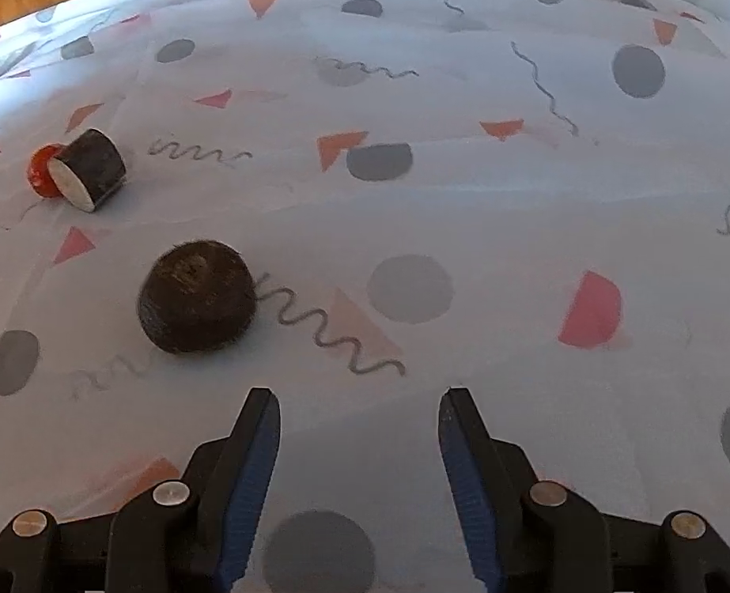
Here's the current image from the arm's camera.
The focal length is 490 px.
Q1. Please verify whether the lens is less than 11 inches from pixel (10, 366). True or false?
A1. true

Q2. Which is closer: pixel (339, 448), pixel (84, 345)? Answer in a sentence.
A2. I'd say pixel (339, 448).

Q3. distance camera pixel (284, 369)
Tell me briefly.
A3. Looks like 6.3 inches.

